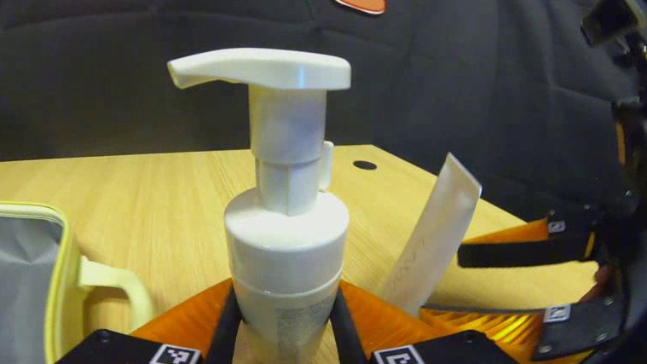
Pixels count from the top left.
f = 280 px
### Compute the depth of the point at [228, 337] in camera coordinates. I need it in cm. Number only.
8.7

### Estimate how far from the lens the wooden table at [152, 200] is. I need it in cm. Number only.
31.1

### Determine whether the point at [365, 208] is positioned at a distance of less than 20 centimeters from the camera.
no

### How far is the wooden table at [152, 200] away from the point at [77, 155]? I need it in cm. Number only.
28.6

